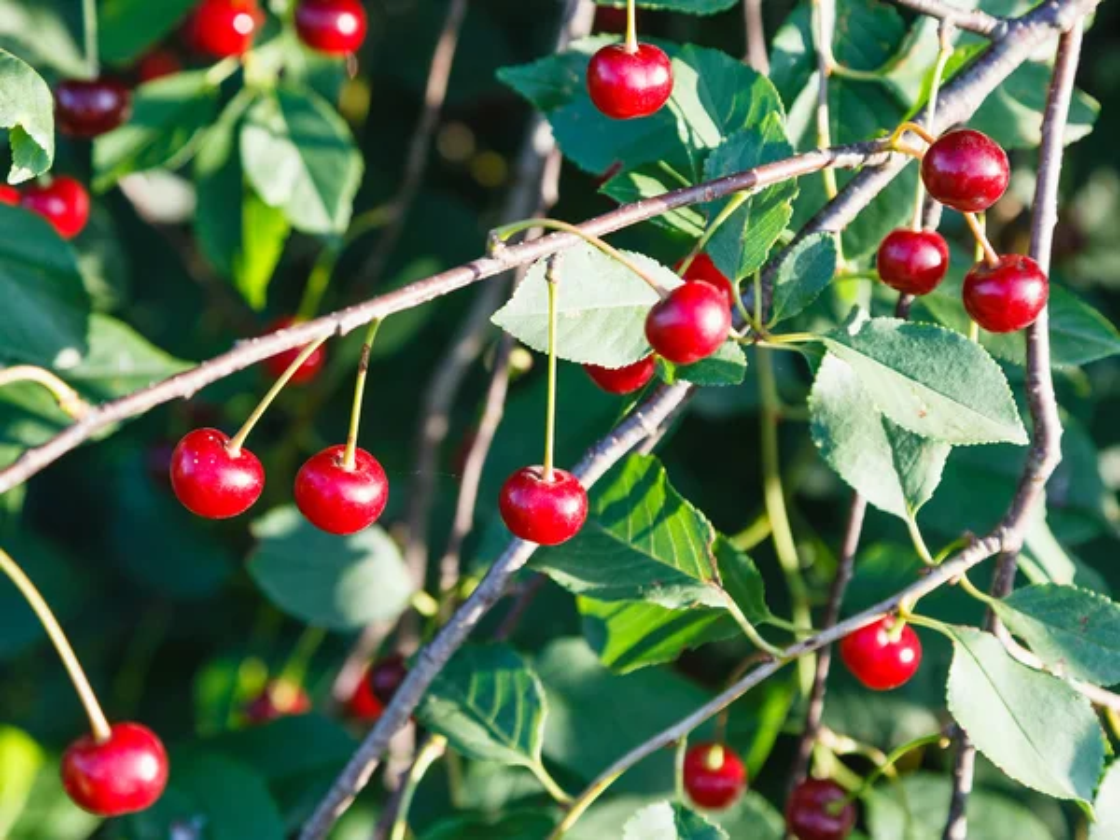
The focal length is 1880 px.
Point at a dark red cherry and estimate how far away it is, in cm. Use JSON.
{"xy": [116, 771], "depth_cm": 34.6}
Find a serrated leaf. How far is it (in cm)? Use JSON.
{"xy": [930, 381], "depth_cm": 31.5}
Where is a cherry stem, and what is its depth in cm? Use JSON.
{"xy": [359, 396], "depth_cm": 29.1}
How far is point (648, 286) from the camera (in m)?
0.314
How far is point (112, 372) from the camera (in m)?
0.422
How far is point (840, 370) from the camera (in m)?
0.325
